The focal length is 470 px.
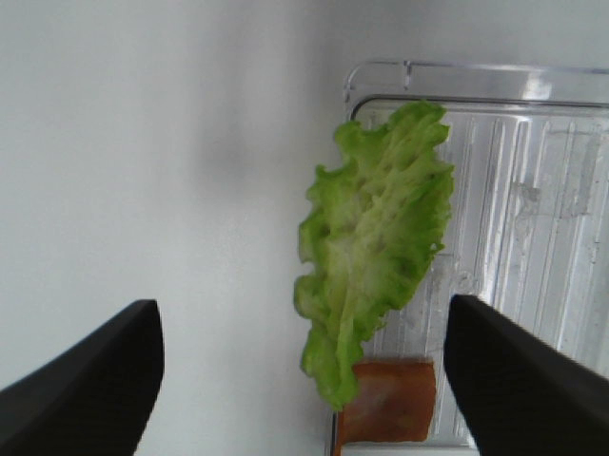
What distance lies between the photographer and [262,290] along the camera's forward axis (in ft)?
0.73

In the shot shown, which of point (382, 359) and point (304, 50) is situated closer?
point (304, 50)

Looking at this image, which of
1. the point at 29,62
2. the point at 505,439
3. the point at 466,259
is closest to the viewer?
the point at 505,439

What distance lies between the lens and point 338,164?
0.693 feet

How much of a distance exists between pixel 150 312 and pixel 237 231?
0.11 m

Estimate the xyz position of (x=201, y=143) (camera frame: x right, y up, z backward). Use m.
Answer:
(-0.045, 0.028, -0.207)

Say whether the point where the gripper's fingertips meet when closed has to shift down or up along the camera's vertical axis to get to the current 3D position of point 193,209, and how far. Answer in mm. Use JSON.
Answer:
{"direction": "up", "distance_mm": 31}

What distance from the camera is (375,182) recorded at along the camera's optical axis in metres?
0.17

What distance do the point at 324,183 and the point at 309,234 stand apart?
16 mm

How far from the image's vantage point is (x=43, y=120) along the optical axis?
0.20 metres

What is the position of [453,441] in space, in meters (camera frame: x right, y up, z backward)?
(0.079, -0.123, -0.248)

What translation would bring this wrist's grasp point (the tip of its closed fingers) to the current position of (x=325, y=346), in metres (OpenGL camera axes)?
(0.007, -0.010, -0.020)

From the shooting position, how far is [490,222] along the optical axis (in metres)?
0.22

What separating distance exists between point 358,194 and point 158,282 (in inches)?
4.45

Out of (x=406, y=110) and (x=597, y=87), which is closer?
(x=406, y=110)

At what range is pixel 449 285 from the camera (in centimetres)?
22.8

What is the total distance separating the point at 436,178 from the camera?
20.5 centimetres

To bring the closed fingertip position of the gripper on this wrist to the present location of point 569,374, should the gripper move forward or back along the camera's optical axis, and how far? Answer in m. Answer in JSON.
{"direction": "back", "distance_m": 0.039}

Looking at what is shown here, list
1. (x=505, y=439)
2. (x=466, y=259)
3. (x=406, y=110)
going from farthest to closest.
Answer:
(x=466, y=259) → (x=406, y=110) → (x=505, y=439)

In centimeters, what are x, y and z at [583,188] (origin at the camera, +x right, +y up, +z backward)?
(13.0, 0.9, -21.9)

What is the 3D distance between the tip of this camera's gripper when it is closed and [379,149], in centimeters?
6.5

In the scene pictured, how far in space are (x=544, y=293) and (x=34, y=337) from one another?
245mm

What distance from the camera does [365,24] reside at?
0.20 metres

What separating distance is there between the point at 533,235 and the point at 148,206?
0.587ft

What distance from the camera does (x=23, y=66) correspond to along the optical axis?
19.6cm

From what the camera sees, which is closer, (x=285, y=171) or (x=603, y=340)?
(x=285, y=171)

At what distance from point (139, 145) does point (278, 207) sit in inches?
2.61
